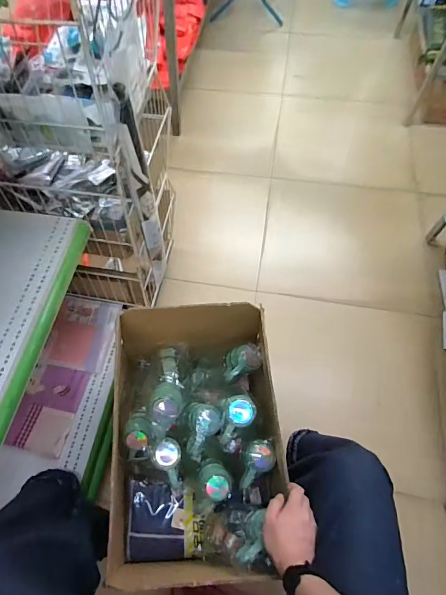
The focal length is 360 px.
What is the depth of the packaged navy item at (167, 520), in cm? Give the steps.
Endpoints: (160, 481), (160, 562)
Actual span ≈ 18.4 cm
Apparent span = 562 − 481 = 81 px
Depth = focal length × actual span ÷ apparent span = 360 × 18.4 ÷ 81 = 81.8 cm
